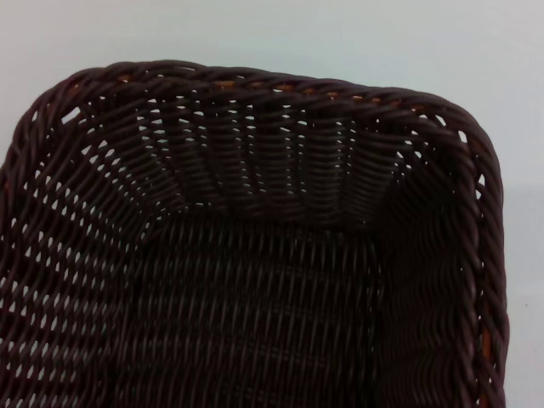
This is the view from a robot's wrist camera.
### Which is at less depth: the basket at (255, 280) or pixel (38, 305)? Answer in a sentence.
Depth-wise, of the basket at (255, 280) and pixel (38, 305), the nearer is pixel (38, 305).

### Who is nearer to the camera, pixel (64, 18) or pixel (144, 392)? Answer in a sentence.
Comparing how far pixel (64, 18) and pixel (144, 392) are from the camera, the nearer is pixel (144, 392).

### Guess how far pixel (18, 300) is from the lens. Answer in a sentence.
The depth of pixel (18, 300) is 219 millimetres.

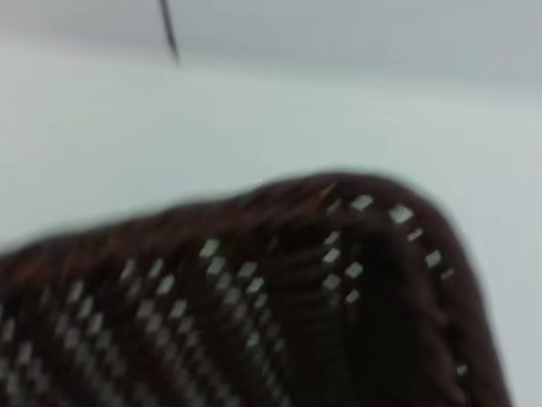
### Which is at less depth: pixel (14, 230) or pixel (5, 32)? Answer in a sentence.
Depth-wise, of pixel (14, 230) and pixel (5, 32), the nearer is pixel (14, 230).

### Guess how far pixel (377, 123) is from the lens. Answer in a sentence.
The depth of pixel (377, 123) is 428 millimetres.

